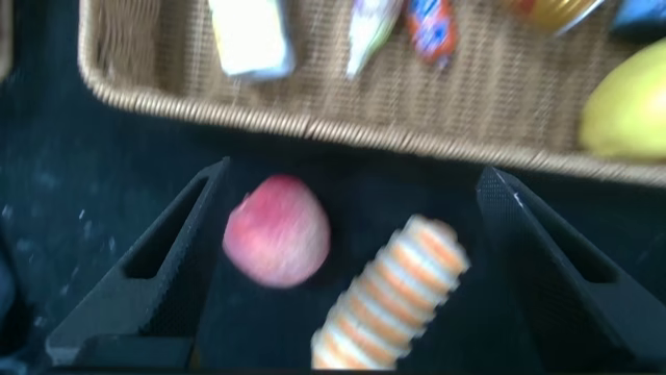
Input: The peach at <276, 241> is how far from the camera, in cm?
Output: The peach at <276, 241> sits about 20.3 cm away.
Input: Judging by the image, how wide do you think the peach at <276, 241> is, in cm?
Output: Maybe 6.7 cm.
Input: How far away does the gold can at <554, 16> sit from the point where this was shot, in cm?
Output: I'd estimate 19.5 cm.
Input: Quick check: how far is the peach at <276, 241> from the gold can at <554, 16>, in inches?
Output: approx 8.3 in
